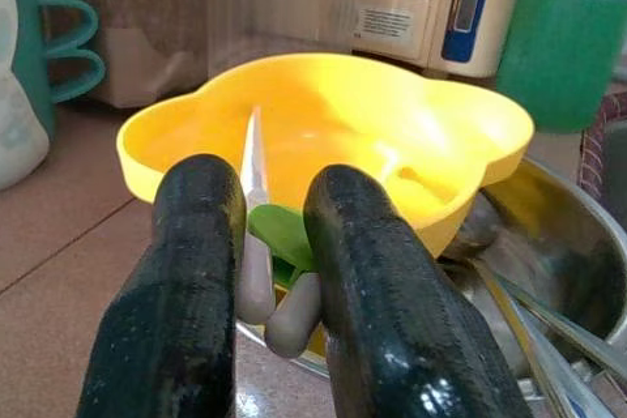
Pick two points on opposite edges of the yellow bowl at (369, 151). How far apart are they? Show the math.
Real size ≈ 13.5 cm
Endpoints: (147, 109), (506, 177)
Size in the image = √((506 - 147)² + (177 - 109)²) = 365 px
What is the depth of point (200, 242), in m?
0.069
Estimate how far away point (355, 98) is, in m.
0.240
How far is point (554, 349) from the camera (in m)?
0.160
